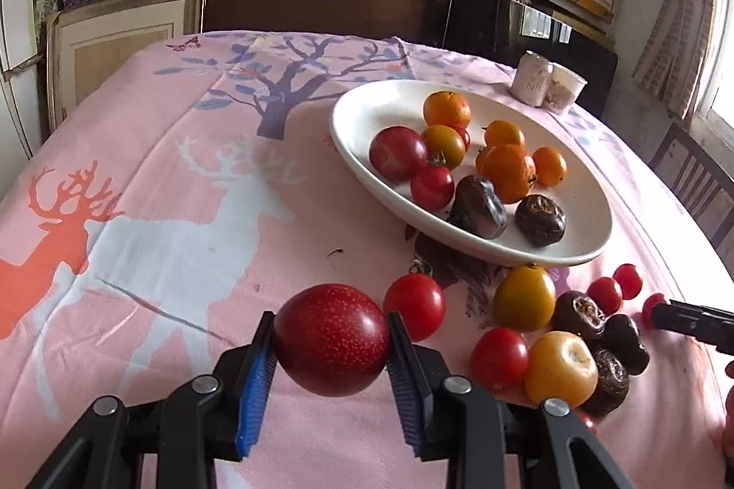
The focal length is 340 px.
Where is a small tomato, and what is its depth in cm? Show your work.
Pixel: (415, 305)
Edge pixels: (394, 280), (440, 327)
Apparent size = sqrt((440 - 394)**2 + (327 - 280)**2) = 66 px
Real size ~ 3.1 cm
Distance = focal length * real size / apparent size = 340 * 3.1 / 66 = 16.0 cm
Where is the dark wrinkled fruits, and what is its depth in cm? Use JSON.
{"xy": [478, 207], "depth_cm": 18.6}
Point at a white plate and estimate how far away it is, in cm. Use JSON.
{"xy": [577, 218], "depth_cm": 23.9}
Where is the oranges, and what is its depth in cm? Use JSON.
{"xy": [505, 171], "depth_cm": 21.3}
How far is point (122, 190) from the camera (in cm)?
20.3
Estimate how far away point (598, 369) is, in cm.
13.1
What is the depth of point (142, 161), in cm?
22.7
